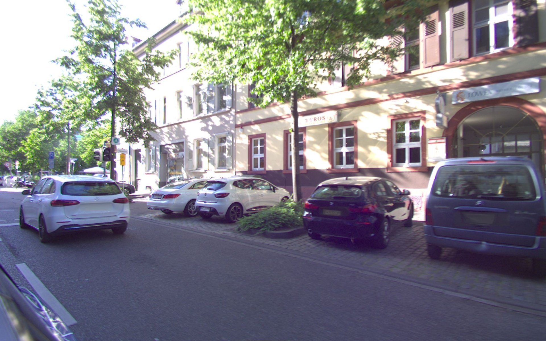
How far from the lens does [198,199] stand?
962cm

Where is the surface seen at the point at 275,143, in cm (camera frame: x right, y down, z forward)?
(37, -139, 1560)

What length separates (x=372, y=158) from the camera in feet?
39.4

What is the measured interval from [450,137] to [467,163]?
6.51 m

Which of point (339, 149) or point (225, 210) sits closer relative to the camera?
point (225, 210)

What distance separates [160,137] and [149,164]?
3.54 meters

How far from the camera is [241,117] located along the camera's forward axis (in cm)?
1753

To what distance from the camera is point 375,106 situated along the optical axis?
1200 cm

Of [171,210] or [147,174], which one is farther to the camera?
[147,174]

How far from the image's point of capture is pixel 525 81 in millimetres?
8762

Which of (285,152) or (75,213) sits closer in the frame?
(75,213)

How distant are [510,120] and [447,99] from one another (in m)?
6.51

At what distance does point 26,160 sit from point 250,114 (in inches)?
1632

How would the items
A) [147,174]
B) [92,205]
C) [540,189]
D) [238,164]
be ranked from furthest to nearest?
[147,174] > [238,164] > [92,205] > [540,189]

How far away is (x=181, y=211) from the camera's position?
10.3 meters

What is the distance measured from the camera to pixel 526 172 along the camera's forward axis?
4160 mm

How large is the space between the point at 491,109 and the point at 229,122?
43.9 feet

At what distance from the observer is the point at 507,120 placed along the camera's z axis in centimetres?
1358

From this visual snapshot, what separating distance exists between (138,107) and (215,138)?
5.06 m

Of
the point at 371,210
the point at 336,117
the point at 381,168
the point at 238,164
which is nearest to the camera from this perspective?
the point at 371,210

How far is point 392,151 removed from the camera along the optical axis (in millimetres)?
11541

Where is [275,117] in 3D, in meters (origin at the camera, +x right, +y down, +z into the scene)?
(0.35, -2.80, 15.61)

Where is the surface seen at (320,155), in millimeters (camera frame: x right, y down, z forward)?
(2498, -637, 13678)
